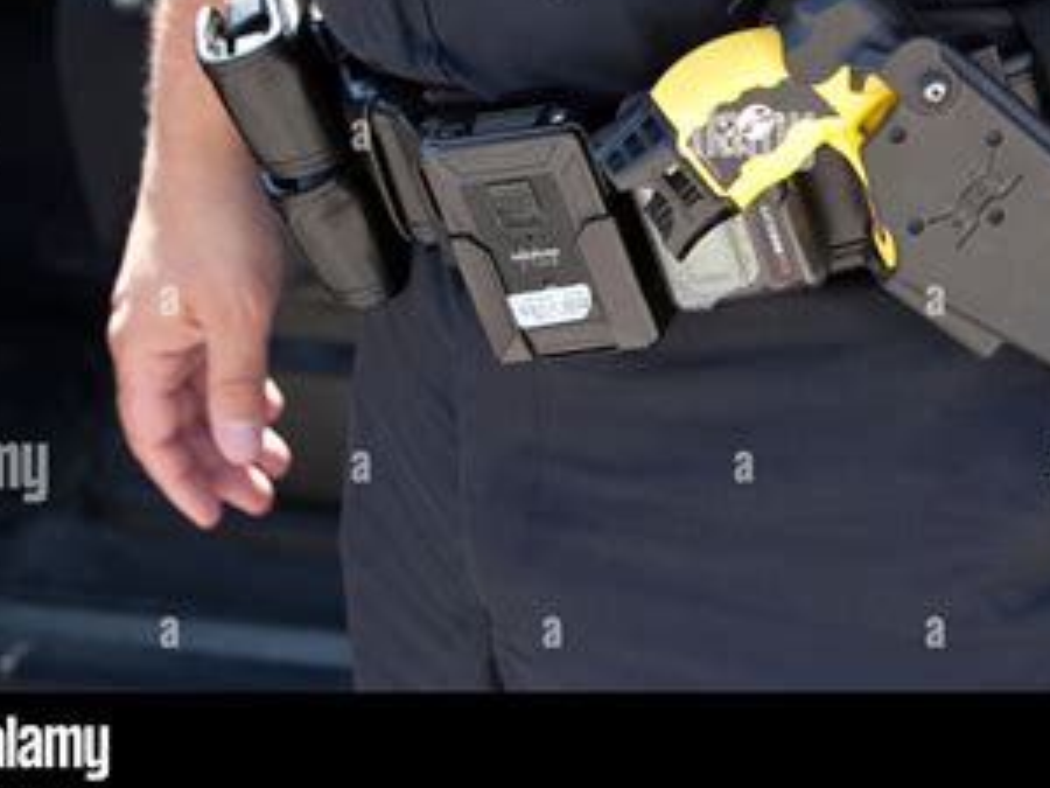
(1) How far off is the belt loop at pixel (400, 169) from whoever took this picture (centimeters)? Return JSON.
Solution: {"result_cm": 167.1}
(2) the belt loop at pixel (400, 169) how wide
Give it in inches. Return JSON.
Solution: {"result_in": 0.8}
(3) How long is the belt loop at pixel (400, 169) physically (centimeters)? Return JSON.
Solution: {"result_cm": 6.4}
